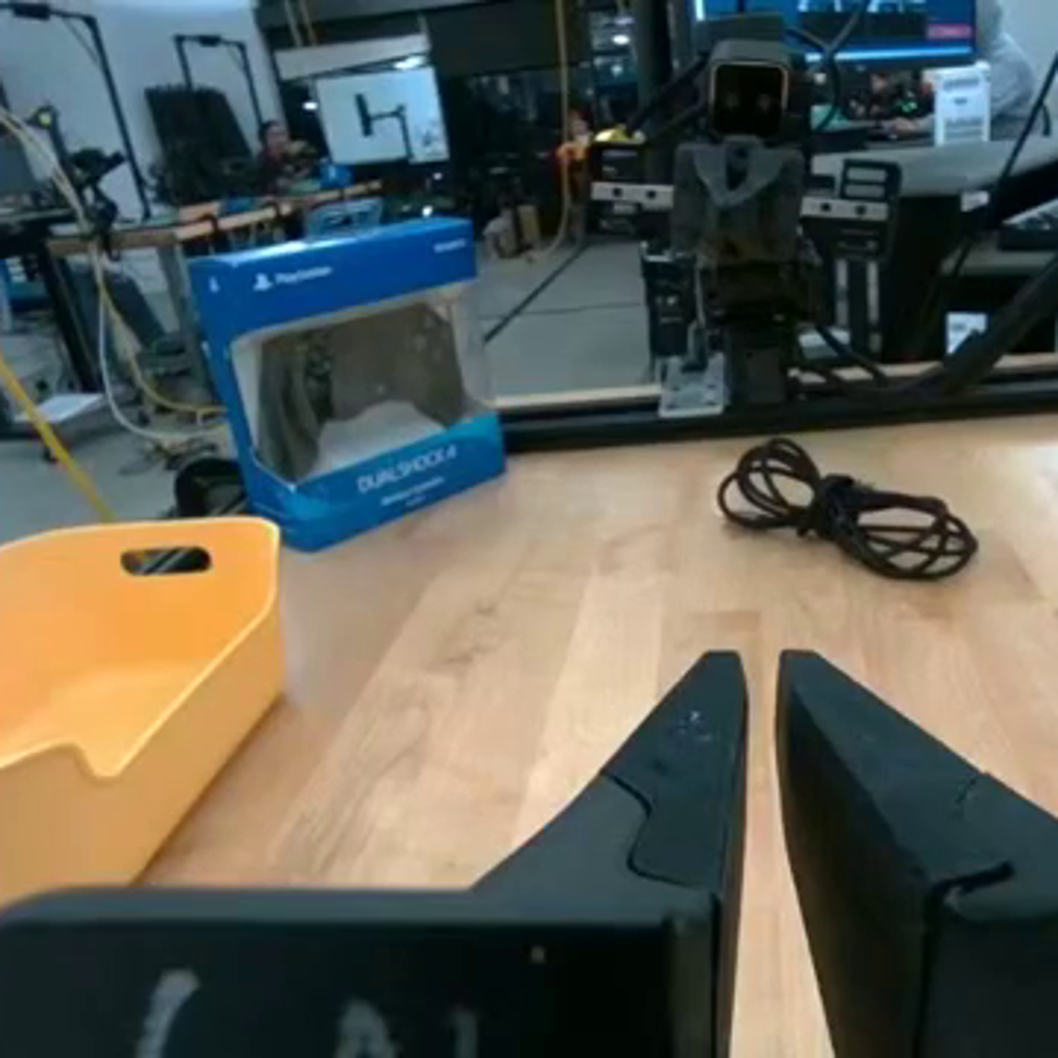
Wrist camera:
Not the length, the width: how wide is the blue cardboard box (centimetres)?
17.9
